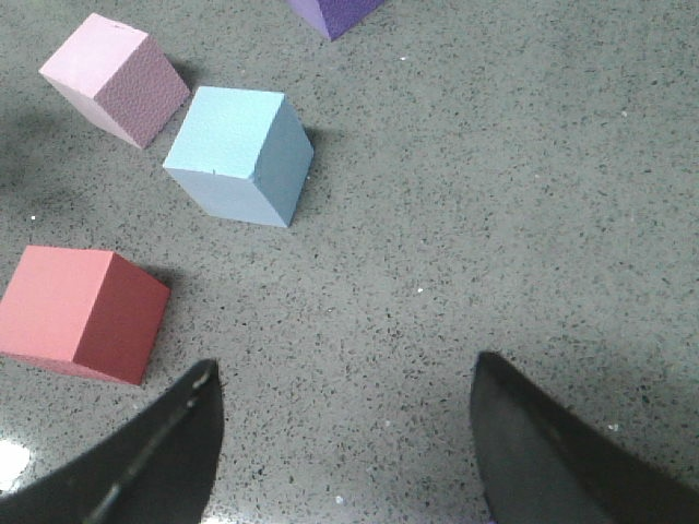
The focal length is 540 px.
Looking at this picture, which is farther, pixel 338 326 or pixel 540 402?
pixel 338 326

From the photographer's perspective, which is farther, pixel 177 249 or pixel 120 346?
pixel 177 249

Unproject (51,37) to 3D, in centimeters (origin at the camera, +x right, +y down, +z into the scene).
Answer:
(-26.7, -19.2, 49.3)

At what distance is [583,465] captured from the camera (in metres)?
0.074

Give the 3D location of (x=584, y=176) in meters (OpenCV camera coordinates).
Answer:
(0.139, -0.043, 0.315)

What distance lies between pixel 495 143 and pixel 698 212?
0.382 ft

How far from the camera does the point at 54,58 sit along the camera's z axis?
37.9 centimetres

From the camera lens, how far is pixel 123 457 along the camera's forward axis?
77 millimetres

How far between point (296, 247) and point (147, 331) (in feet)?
0.338

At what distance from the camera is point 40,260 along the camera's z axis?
1.001 feet

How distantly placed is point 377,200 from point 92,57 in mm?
219

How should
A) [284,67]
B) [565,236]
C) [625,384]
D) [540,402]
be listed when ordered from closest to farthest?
1. [540,402]
2. [625,384]
3. [565,236]
4. [284,67]

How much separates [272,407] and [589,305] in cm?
17.9

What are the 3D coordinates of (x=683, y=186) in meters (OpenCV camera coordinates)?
(0.186, -0.035, 0.300)

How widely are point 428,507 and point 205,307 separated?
0.172 m

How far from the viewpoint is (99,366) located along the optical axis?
0.291 m

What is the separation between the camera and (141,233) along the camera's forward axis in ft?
1.227

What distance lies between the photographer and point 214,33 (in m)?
0.444

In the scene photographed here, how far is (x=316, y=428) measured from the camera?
11.40 inches

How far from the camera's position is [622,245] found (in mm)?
293

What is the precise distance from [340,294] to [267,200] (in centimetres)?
7.0

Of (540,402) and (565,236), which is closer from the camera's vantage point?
(540,402)

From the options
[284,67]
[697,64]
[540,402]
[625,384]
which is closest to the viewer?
[540,402]
